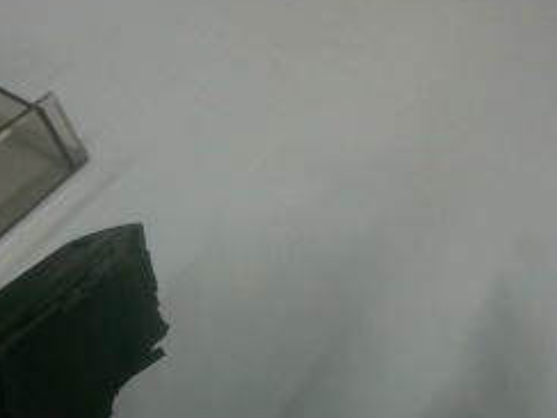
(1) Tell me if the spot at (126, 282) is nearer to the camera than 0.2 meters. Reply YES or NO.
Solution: YES.
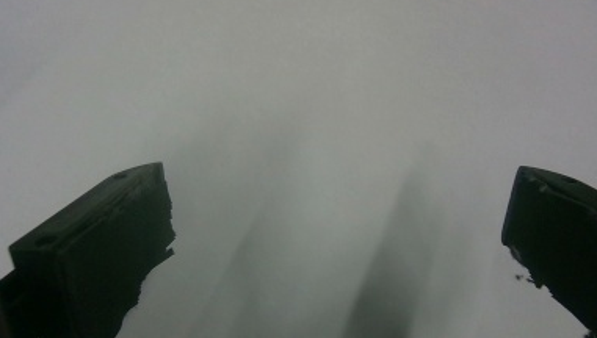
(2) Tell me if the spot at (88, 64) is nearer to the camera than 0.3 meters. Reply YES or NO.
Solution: YES.
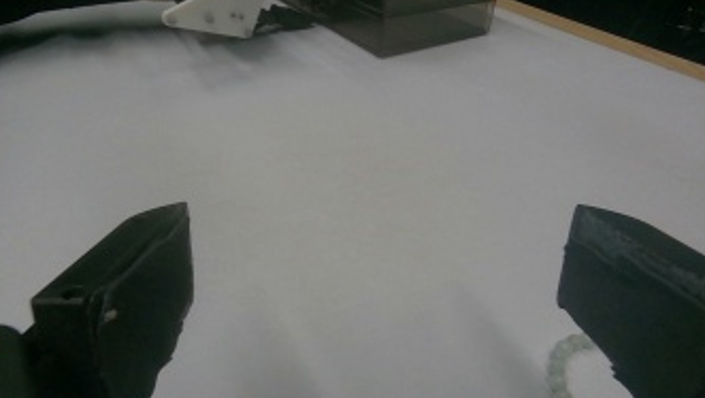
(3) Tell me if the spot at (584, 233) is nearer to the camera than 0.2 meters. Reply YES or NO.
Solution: YES.
